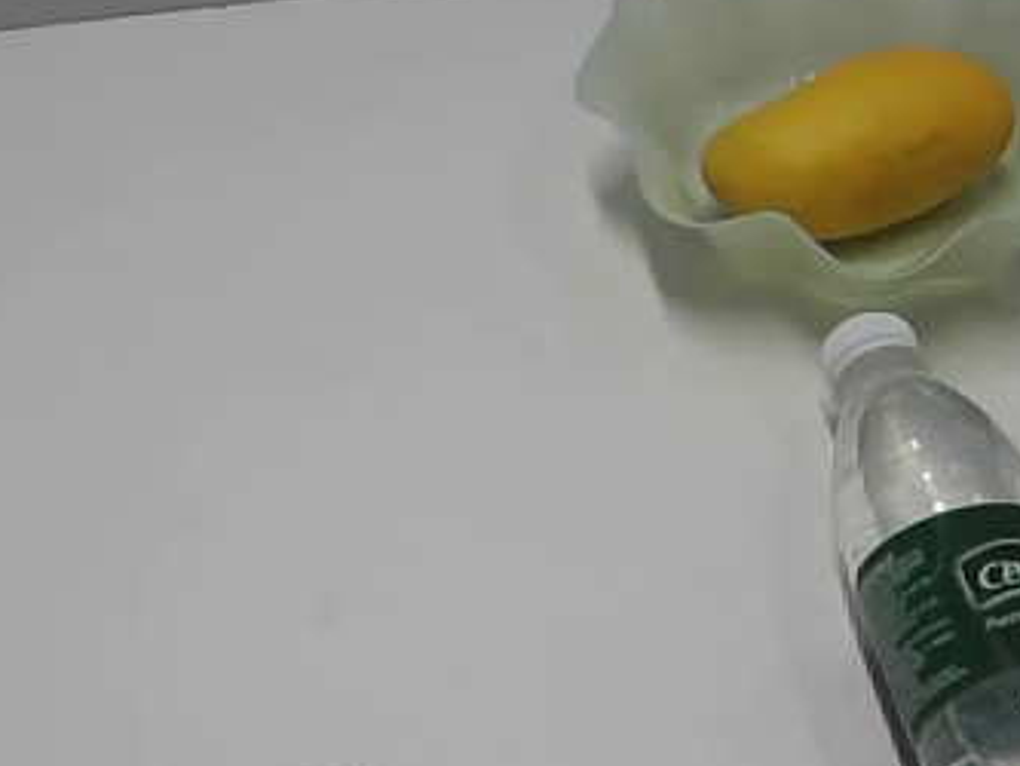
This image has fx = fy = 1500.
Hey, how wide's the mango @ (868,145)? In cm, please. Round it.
approx. 6 cm
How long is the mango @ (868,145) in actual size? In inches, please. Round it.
approx. 4 in
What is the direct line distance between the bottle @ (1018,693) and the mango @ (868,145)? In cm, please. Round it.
approx. 24 cm
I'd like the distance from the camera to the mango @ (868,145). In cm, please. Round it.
approx. 53 cm
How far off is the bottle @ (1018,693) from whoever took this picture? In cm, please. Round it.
approx. 37 cm
